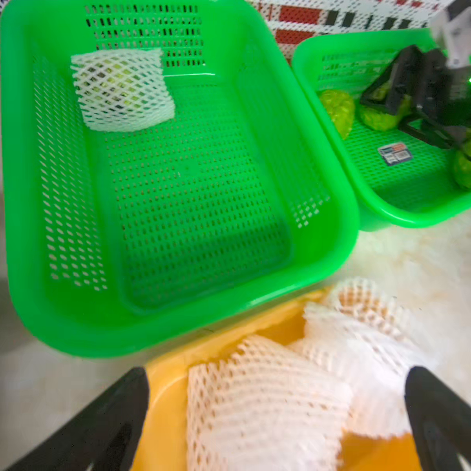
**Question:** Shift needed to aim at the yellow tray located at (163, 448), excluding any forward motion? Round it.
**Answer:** It needs 4 in left and 6 in down.

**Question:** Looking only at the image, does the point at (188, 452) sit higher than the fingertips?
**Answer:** No.

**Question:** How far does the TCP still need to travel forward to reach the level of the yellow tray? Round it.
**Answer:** It's 2 in.

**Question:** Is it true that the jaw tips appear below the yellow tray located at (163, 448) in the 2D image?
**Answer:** No.

